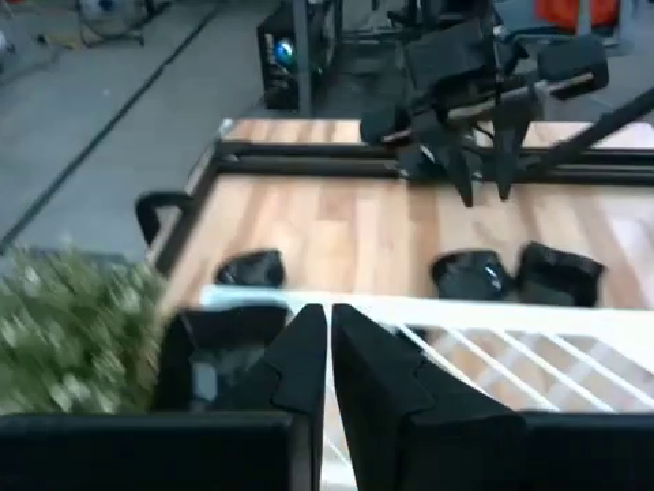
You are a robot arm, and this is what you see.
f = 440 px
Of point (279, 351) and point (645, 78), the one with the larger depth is point (645, 78).
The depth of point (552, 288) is 0.516 metres.
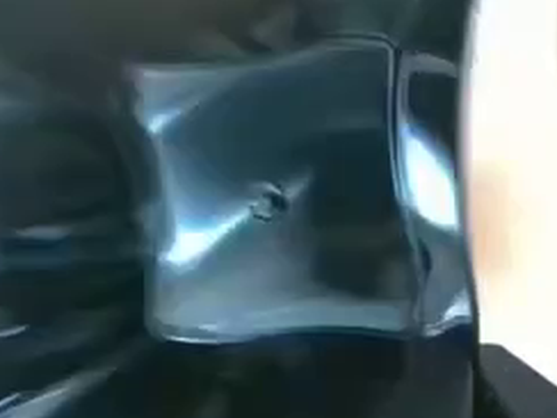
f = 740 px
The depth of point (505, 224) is 0.145 metres.
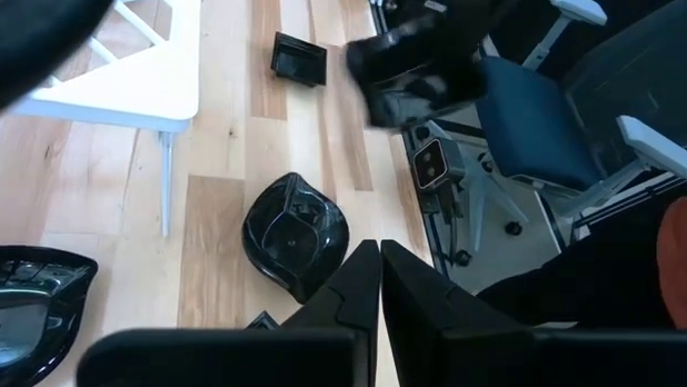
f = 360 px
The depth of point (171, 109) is 0.152 metres.
